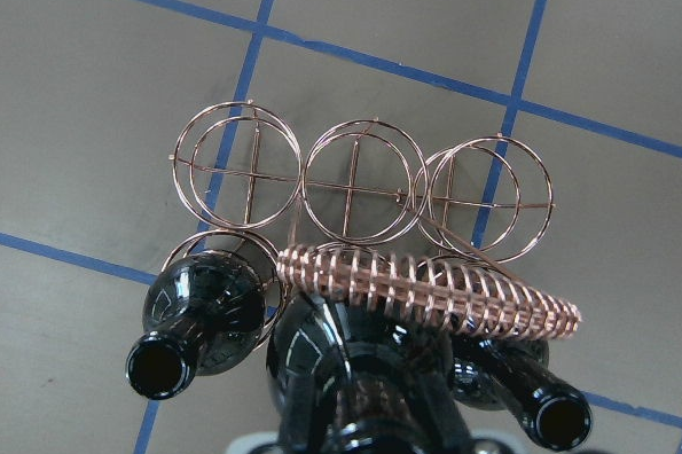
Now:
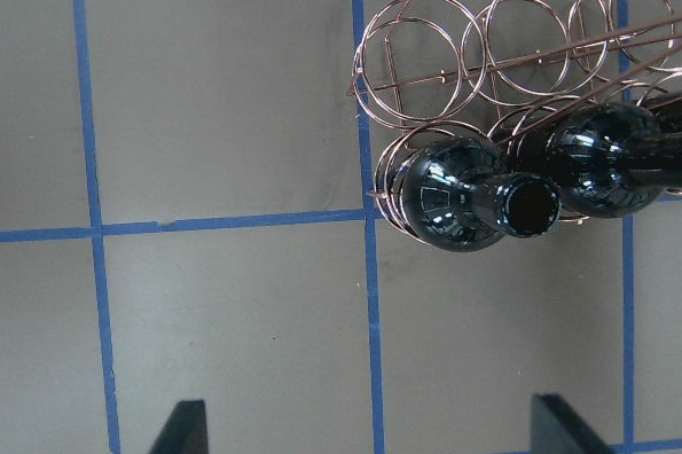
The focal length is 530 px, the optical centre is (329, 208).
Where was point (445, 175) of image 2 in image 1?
[184, 289]
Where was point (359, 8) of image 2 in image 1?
[242, 91]
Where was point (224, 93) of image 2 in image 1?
[85, 126]
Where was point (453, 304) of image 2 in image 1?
[239, 405]
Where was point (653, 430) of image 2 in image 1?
out of view
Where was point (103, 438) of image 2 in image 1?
out of view
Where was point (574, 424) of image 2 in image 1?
on the gripper
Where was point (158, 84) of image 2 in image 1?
[25, 96]
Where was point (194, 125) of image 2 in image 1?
[45, 146]
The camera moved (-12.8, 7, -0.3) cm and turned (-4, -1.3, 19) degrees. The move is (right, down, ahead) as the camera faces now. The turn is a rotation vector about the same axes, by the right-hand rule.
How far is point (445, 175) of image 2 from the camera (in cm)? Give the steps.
Same point in image 1: (184, 289)
Lens distortion: small
With the camera's turn undone = (184, 289) rotated by (4, 1.3, -19) degrees = (226, 292)
Disparity in x = 226 - 445 = -219 px
Pixels from centre = 226 - 329 = -103 px
Depth = (focal length * move right - pixels from centre * move ahead) / disparity = (530 * (-12.8) - (-103) * (-0.3)) / (-219) = (-6784 - 30.9) / (-219) = -6814.9 / (-219) = 31.1 cm
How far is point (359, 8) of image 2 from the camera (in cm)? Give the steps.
Same point in image 1: (242, 91)
Lens distortion: small
With the camera's turn undone = (242, 91) rotated by (4, 1.3, -19) degrees = (213, 86)
Disparity in x = 213 - 359 = -146 px
Pixels from centre = 213 - 329 = -116 px
Depth = (focal length * move right - pixels from centre * move ahead) / disparity = (530 * (-12.8) - (-116) * (-0.3)) / (-146) = (-6784 - 34.8) / (-146) = -6818.8 / (-146) = 46.7 cm
